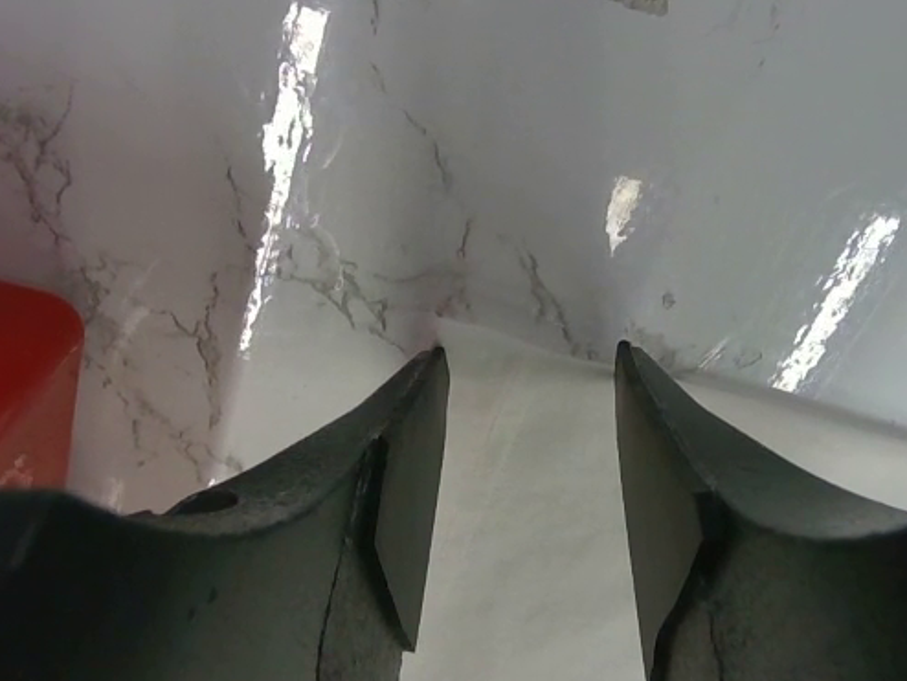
**From the jaws, how far left or right is the red plastic crate at x=8, y=340?
A: left 9 cm
B: right 9 cm**
A

